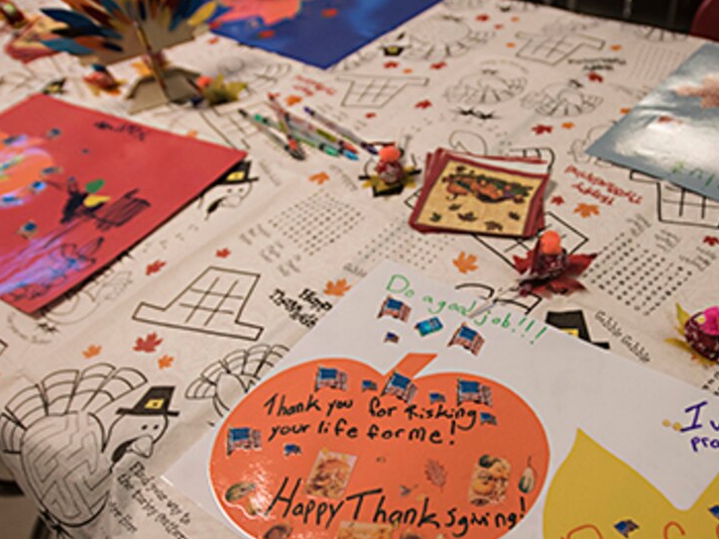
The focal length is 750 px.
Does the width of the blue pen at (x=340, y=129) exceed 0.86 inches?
No.
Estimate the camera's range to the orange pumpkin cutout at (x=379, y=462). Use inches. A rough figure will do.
20 inches.
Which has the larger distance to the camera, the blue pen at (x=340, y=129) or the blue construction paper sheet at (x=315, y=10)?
The blue construction paper sheet.
